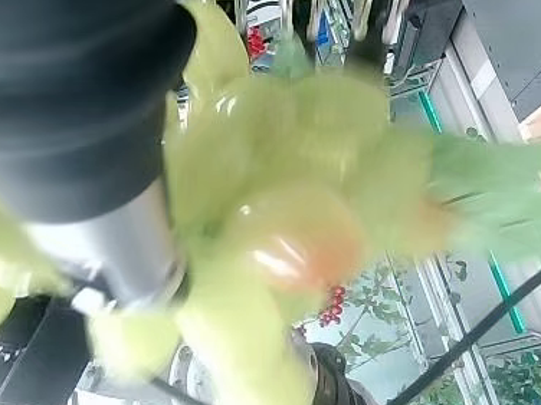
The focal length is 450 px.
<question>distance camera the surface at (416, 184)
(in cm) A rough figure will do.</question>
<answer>That's 11 centimetres.</answer>
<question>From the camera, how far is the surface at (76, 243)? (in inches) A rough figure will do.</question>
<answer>4 inches, roughly.</answer>
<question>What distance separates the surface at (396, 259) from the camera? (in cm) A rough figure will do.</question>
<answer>Looks like 13 centimetres.</answer>
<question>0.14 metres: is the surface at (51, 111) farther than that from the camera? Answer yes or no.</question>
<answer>no</answer>
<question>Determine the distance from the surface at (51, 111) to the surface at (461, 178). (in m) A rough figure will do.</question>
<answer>Roughly 0.09 metres in a straight line.</answer>
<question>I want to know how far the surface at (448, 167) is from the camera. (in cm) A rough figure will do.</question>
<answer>11 centimetres, roughly.</answer>
